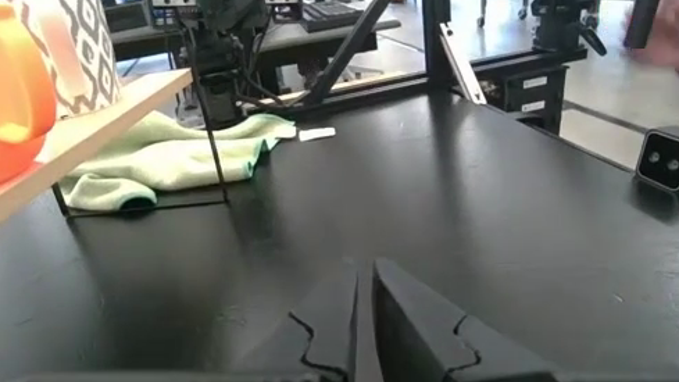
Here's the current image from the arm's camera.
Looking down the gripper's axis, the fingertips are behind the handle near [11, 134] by 4.1 inches.
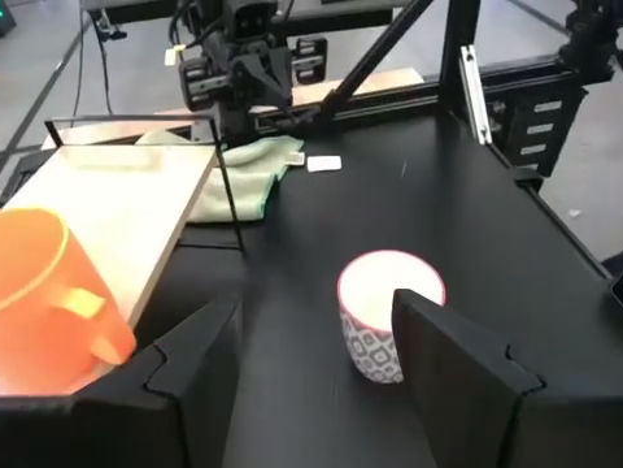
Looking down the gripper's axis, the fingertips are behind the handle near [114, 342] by 4.2 inches.
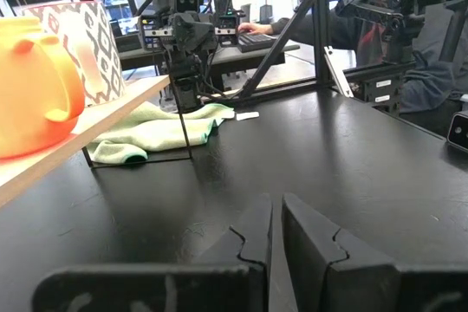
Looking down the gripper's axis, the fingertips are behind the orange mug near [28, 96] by 3.9 inches.
